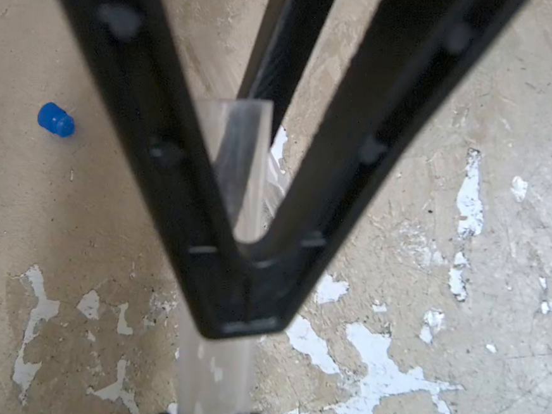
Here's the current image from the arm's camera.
camera range to point x=2, y=113 (millimetres): 272
d(point x=282, y=286, point x=540, y=362) (millimetres): 173
depth at point x=540, y=362 (millimetres): 195
point x=551, y=92 to point x=2, y=113 dist (millimetres): 326
